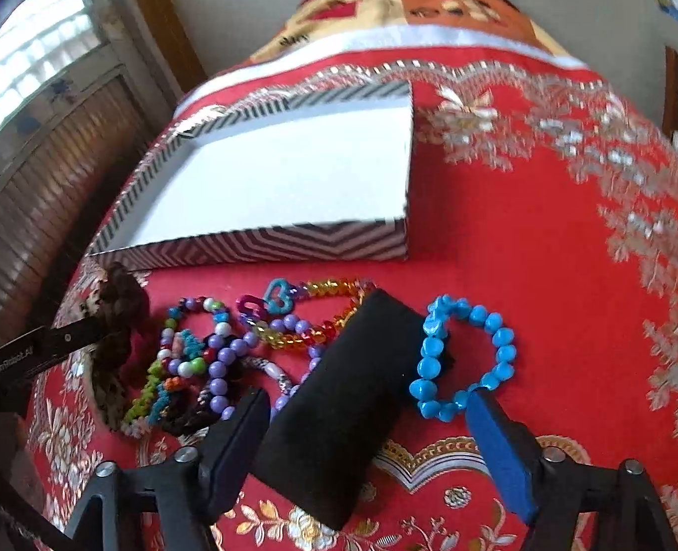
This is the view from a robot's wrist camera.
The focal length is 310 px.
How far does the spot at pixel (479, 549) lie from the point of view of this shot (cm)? 9cm
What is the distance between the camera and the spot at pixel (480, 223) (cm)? 19cm
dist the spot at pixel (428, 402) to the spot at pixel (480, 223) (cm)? 13cm
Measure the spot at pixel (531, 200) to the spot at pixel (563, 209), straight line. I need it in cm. 3cm
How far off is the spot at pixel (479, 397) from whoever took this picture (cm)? 9cm
